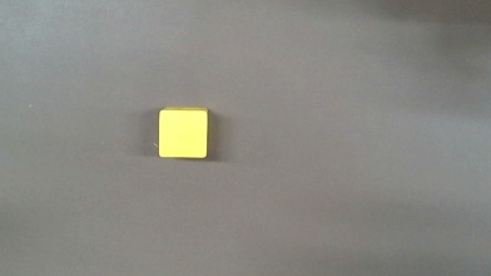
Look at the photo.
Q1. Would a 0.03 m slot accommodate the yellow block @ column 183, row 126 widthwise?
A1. no

